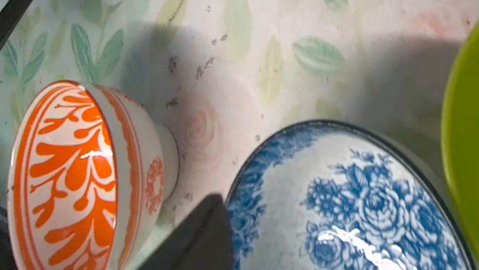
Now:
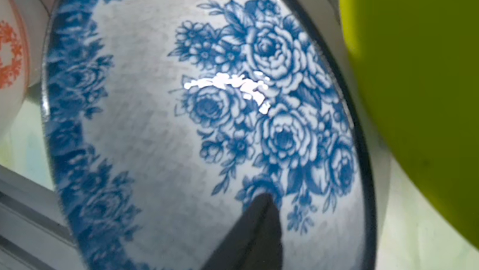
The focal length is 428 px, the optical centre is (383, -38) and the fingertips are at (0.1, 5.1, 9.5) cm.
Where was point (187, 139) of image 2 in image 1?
out of view
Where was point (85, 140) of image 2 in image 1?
out of view
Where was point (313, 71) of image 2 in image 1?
[415, 227]
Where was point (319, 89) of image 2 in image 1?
[419, 243]
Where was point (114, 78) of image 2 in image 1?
[264, 223]
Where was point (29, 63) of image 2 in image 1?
[164, 192]
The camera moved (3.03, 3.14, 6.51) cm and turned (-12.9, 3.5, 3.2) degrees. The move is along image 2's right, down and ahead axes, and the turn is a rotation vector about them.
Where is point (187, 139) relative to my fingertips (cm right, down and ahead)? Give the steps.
Match in image 1: out of view, so can't triangulate
Depth: about 15.9 cm
Right of the camera: about -7.3 cm
Down from the camera: about 6.1 cm
Offset = (right, down, depth) - fingertips = (-7.3, 6.1, 15.9) - (0.1, 5.1, 9.5) = (-7.4, 1.0, 6.4) cm
Between the fingers? no
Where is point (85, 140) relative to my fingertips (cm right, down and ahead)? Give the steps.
Match in image 1: out of view, so can't triangulate
Depth: about 14.4 cm
Right of the camera: about -10.1 cm
Down from the camera: about 5.6 cm
Offset = (right, down, depth) - fingertips = (-10.1, 5.6, 14.4) - (0.1, 5.1, 9.5) = (-10.2, 0.5, 4.9) cm
Between the fingers? no
